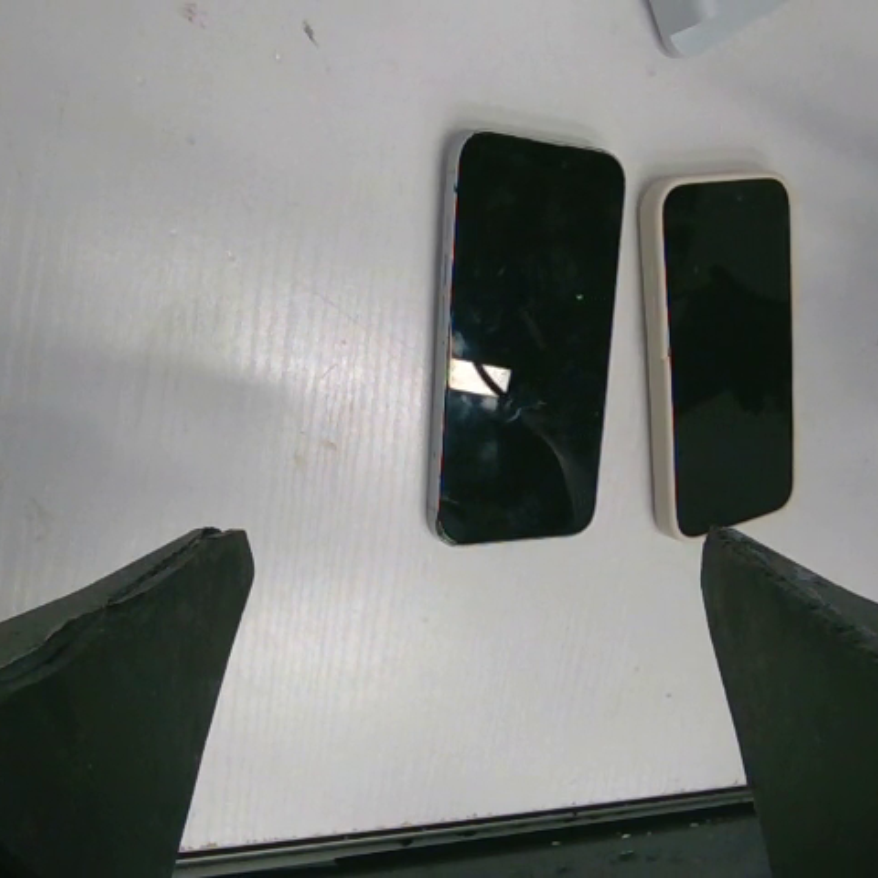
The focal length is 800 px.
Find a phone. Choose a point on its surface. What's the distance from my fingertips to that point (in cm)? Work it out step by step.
Where the fingertips would meet: pixel (469, 545), depth ≈ 14.9 cm
Phone: pixel (533, 192), depth ≈ 27.8 cm
Ahead = object depth - fingertip depth = 27.8 - 14.9 = 12.9 cm
Right of the fingertips ≈ 2.1 cm
Down from the fingertips ≈ -10.7 cm
Distance = √(ahead² + right² + down²) = √(12.9² + 2.1² + (-10.7)²) = 16.9 cm
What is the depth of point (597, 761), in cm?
34.6
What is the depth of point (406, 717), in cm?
29.7
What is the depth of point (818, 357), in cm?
37.1
